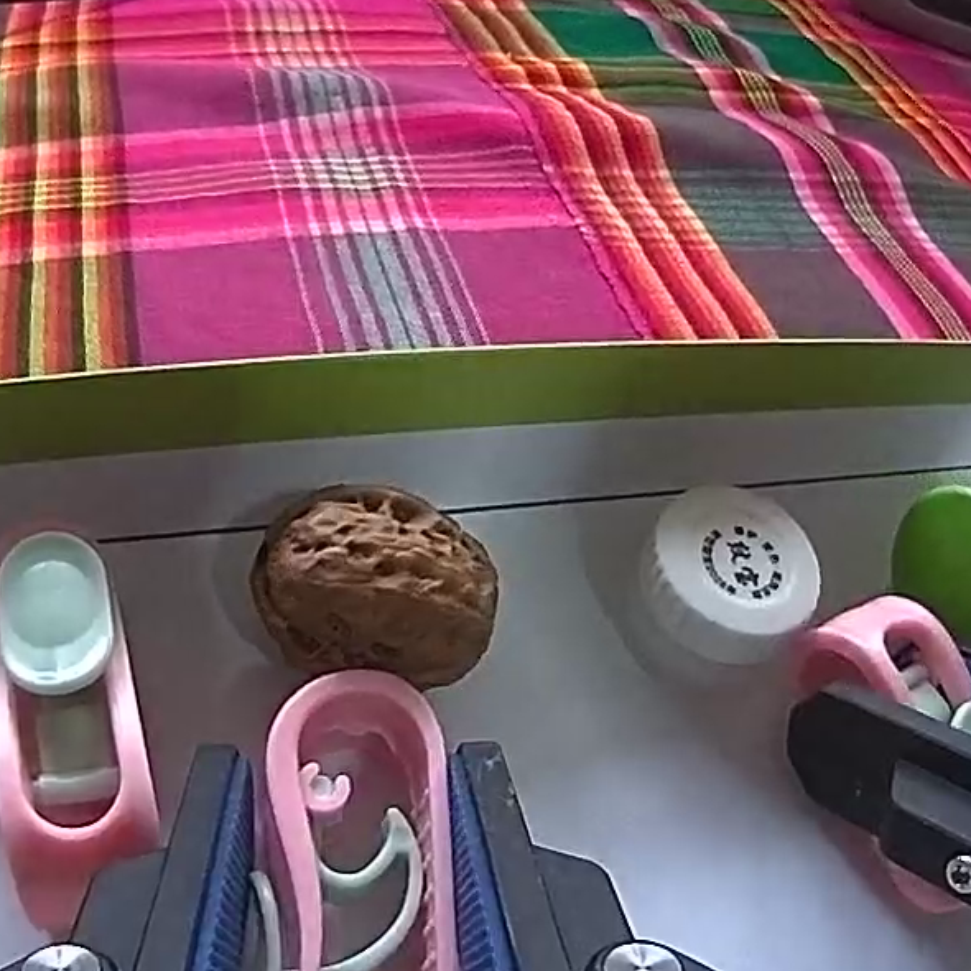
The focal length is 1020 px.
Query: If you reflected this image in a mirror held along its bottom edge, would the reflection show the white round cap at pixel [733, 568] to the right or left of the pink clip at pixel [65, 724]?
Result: right
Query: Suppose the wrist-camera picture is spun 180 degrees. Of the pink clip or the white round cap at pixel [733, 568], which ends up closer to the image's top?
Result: the pink clip
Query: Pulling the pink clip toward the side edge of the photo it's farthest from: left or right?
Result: right
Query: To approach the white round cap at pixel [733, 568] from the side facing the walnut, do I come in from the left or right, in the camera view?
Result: left
